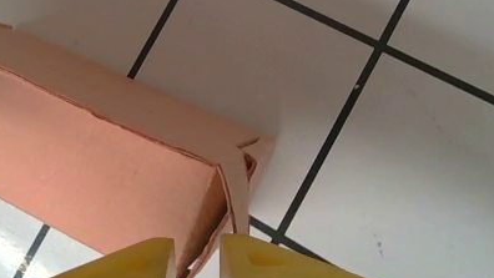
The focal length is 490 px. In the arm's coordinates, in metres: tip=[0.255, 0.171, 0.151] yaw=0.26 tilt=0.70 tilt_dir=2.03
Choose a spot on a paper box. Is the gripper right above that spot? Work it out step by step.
Paper box: at (112, 161)
Going straight down, the gripper lands at: (216, 244)
Error right in the picture ≈ -0.026 m
Error up in the picture ≈ 0.020 m
Picture right, in the arm's axes = (cos(yaw), sin(yaw)) = (cos(0.26), sin(0.26)) = (0.966, 0.257)
Picture up, in the arm's axes = (-sin(yaw), cos(yaw)) = (-0.257, 0.966)
Move = error right * picture right + error up * picture up = -0.026 * (0.966, 0.257) + 0.020 * (-0.257, 0.966) = (-0.030, 0.013) m
Target = tip + move = (0.255, 0.171) + (-0.030, 0.013) = (0.225, 0.184) m
Length of the move = sqrt((-0.030)^2 + 0.013^2) = 0.033 m
Lined up (within 0.02 m)? 0.033 >= 0.02, so no
